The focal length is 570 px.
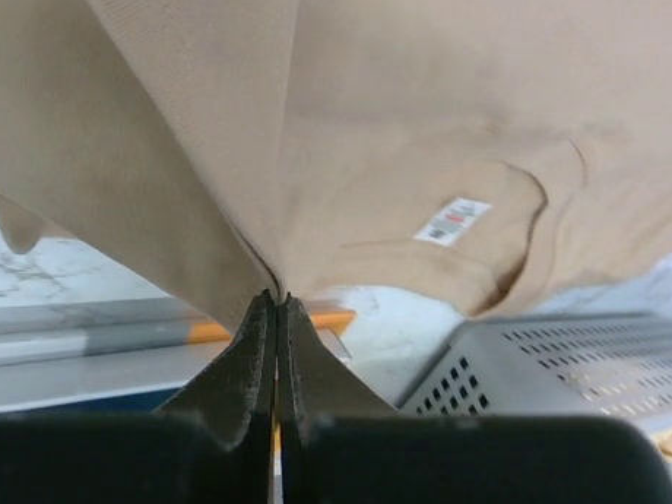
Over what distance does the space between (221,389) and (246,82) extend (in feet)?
0.360

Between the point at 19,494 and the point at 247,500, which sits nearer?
the point at 19,494

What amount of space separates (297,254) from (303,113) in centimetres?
7.0

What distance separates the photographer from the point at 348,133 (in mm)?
217

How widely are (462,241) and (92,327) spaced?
185mm

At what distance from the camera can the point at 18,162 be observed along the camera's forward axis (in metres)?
0.158

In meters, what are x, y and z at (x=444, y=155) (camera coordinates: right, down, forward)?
(0.047, -0.042, 0.254)

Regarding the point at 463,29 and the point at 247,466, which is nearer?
the point at 247,466

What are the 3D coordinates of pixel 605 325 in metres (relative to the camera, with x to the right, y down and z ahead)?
(0.202, 0.054, 0.449)

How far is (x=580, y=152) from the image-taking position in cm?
29.7

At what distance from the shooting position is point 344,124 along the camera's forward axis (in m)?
0.213

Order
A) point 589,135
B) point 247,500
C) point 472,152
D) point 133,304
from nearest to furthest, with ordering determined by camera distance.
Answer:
point 247,500 → point 133,304 → point 472,152 → point 589,135

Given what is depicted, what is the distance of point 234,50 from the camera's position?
0.163 m

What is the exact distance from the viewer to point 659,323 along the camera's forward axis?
1.648ft

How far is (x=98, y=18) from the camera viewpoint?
14.0cm

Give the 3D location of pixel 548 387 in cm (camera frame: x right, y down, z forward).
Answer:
(11.5, 7.4, 32.5)

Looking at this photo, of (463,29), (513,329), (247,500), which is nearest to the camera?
(247,500)

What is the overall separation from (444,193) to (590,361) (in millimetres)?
178

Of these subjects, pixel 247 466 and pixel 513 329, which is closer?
pixel 247 466

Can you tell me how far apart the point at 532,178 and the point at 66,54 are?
23.1 cm

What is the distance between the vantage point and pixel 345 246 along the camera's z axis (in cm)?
26.6

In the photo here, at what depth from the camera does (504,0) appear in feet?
0.696

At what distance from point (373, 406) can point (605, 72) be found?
0.242m
